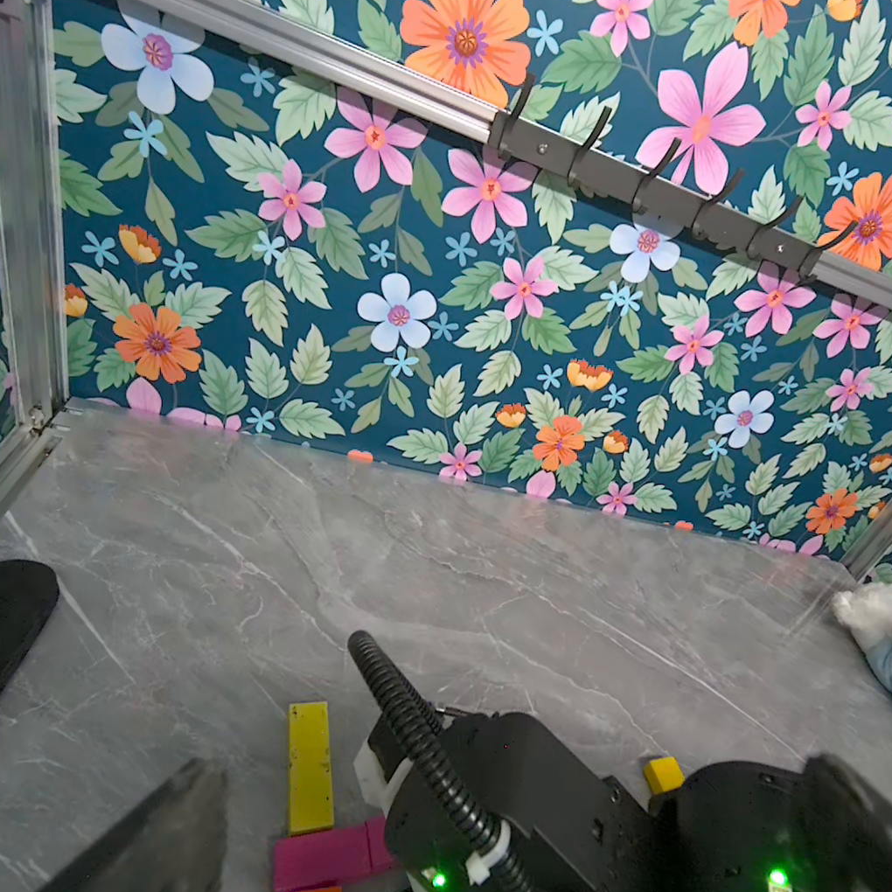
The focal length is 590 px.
In this wrist-cam shot, is the yellow block at [310, 723] on the left or the right side of the fingers?
=> Left, no doubt.
Distance the end effector must still advance to draw level with the yellow block at [310, 723]?
=> Looks like 25.2 cm.
